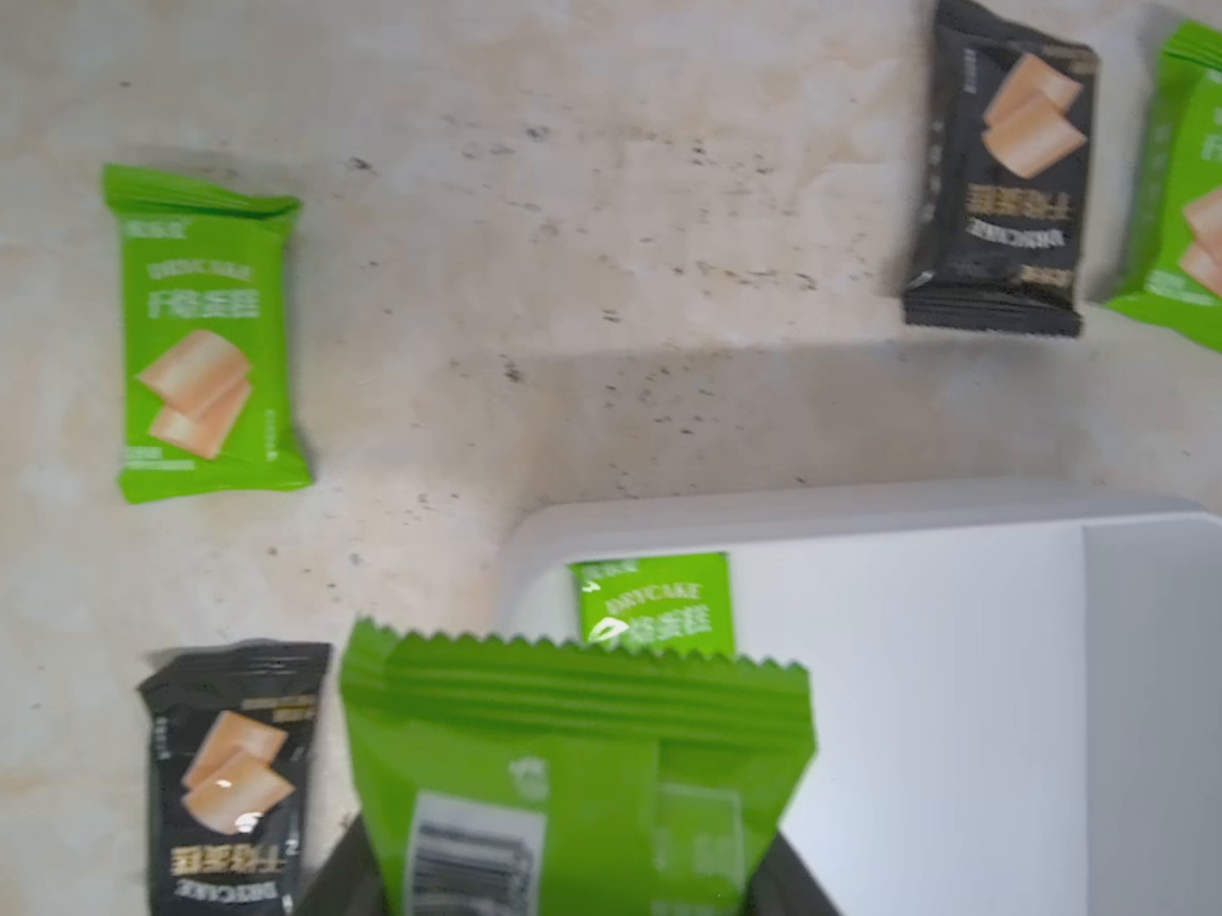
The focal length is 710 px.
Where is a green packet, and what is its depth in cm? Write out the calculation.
Location: (576, 743)
Endpoints: (364, 817), (763, 857)
Size in pixels = sqrt((763 - 364)^2 + (857 - 817)^2) = 401 px
Real size ≈ 3.8 cm
Distance from the camera = focal length * real size / size in pixels = 710 * 3.8 / 401 = 6.7 cm
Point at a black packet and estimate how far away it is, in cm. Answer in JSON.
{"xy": [224, 806], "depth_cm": 19.0}
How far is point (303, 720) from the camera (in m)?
0.190
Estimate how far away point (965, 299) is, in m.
0.205
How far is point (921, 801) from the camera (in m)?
0.214
